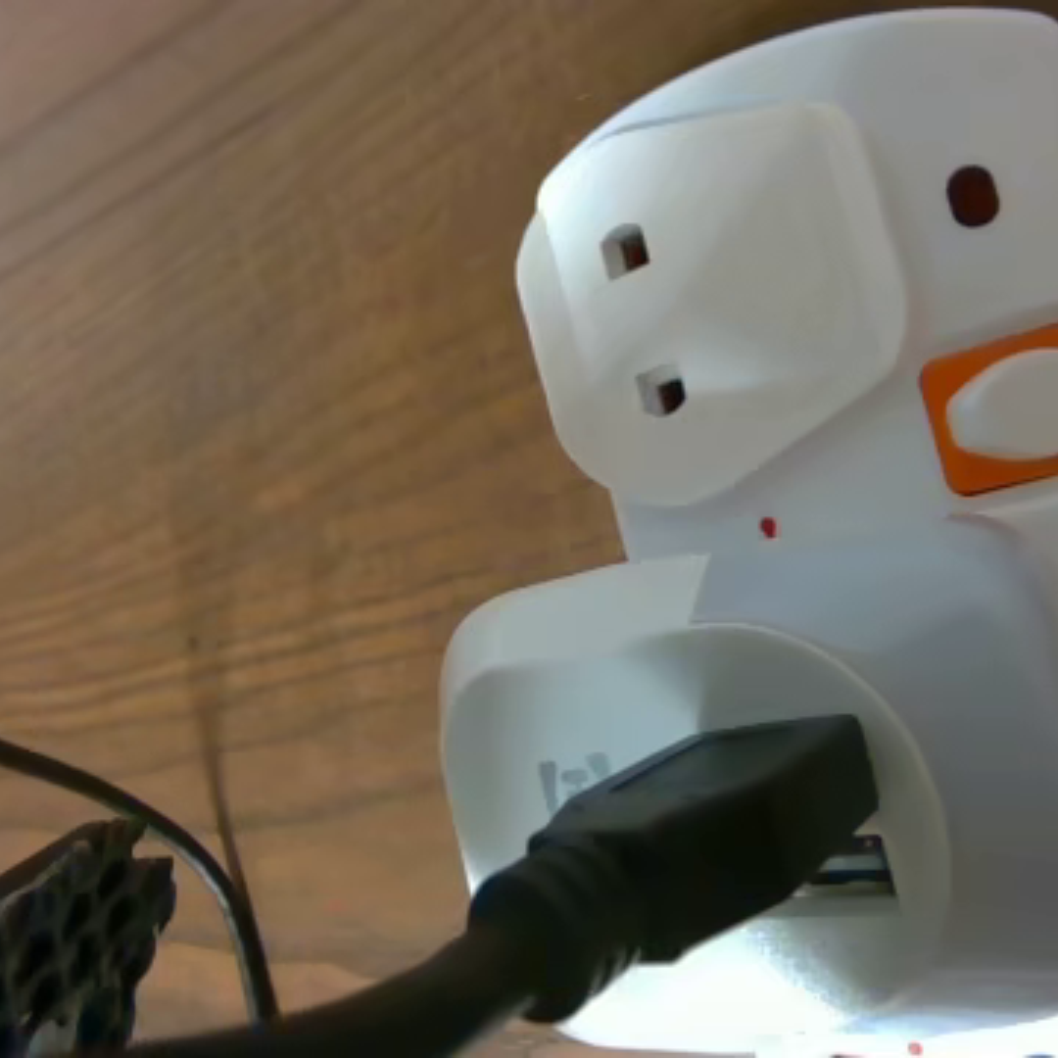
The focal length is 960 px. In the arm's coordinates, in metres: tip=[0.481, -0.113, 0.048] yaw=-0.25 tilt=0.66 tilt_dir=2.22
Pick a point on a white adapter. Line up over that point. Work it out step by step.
White adapter: pixel (859, 380)
Going straight down, the gripper lands at: (784, 744)
Gap right in the picture ~ 0.019 m
Gap up in the picture ~ 0.050 m
Picture right, in the arm's axes = (cos(yaw), sin(yaw)) = (cos(-0.25), sin(-0.25)) = (0.969, -0.247)
Picture up, in the arm's axes = (-sin(yaw), cos(yaw)) = (0.247, 0.969)
Move = gap right * picture right + gap up * picture up = 0.019 * (0.969, -0.247) + 0.050 * (0.247, 0.969) = (0.031, 0.044) m
New position = tip + move = (0.481, -0.113) + (0.031, 0.044) = (0.512, -0.069) m
Distance to move = sqrt(0.031**2 + 0.044**2) = 0.054 m
Lined up before moving (within 0.02 m)? 0.054 >= 0.02, so no
